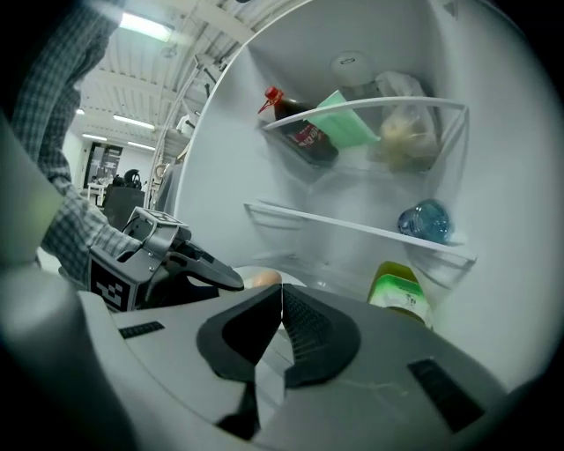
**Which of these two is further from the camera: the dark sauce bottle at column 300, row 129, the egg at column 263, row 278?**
The dark sauce bottle

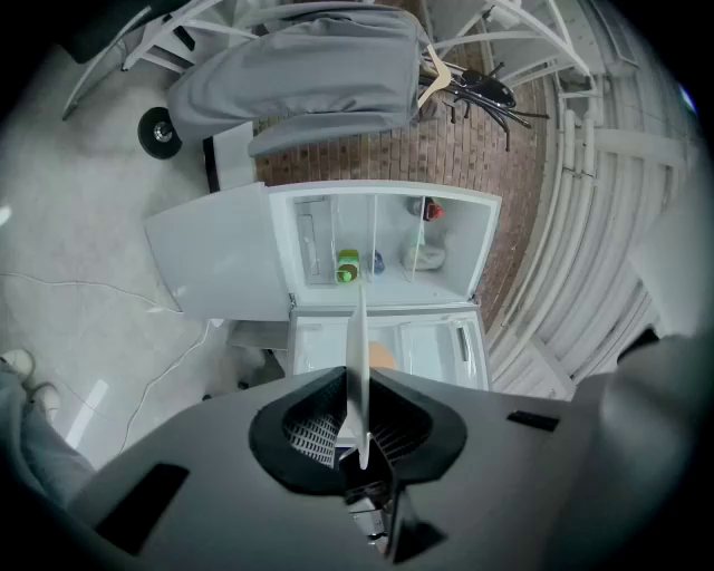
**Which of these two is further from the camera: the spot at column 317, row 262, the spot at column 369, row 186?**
The spot at column 317, row 262

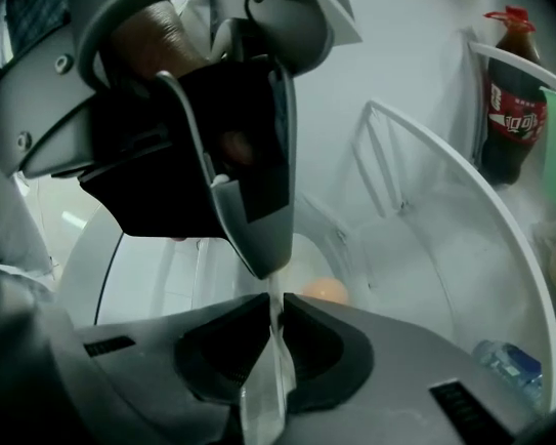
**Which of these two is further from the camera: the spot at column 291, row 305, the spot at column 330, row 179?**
The spot at column 330, row 179

